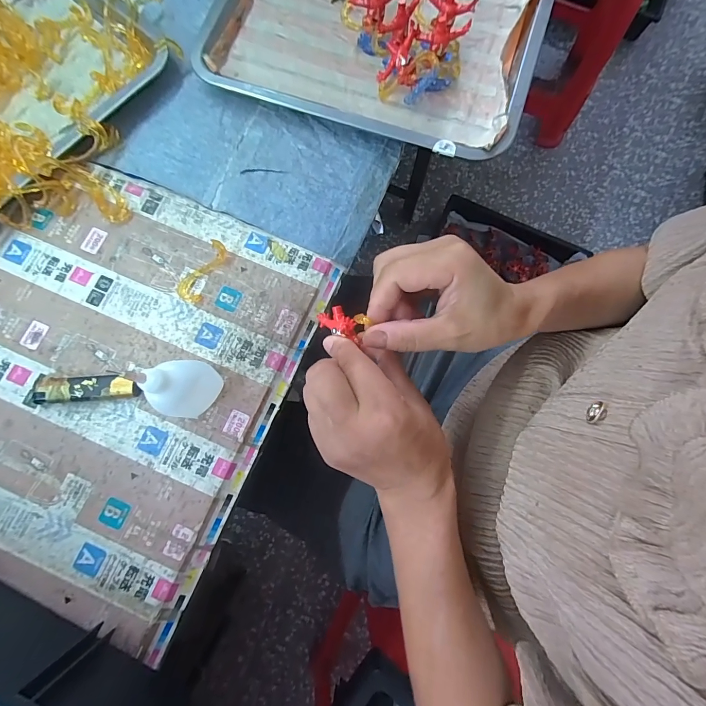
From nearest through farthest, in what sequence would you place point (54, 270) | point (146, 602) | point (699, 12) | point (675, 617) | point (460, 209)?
point (675, 617) < point (146, 602) < point (54, 270) < point (460, 209) < point (699, 12)

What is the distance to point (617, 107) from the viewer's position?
3.826 feet

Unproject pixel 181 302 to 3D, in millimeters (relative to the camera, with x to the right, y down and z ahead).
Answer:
(-150, -45, 310)

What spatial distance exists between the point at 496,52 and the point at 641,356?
0.34 meters

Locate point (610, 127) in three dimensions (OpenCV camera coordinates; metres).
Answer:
(0.840, -0.737, 1.154)

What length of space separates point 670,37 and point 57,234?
6.212 ft

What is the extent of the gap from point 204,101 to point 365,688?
664mm

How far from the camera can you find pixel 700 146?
45.50 inches

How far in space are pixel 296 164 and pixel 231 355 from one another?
0.625 ft

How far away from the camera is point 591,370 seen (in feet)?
0.80

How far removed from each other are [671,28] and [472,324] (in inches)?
70.79

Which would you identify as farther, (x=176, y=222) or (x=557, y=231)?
(x=557, y=231)

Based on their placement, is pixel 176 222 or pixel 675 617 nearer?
pixel 675 617

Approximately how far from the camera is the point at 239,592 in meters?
0.88

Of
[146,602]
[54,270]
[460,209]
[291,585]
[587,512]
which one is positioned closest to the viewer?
[587,512]

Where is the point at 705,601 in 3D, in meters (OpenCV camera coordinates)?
(0.131, 0.092, 0.131)

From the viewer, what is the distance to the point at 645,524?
0.16m

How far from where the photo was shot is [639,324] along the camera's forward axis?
22.5cm

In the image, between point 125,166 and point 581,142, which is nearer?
point 125,166

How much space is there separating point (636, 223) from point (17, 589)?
1.54 meters

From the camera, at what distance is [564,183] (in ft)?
3.67

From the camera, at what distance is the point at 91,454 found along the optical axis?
283 millimetres

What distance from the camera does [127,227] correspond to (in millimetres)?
322
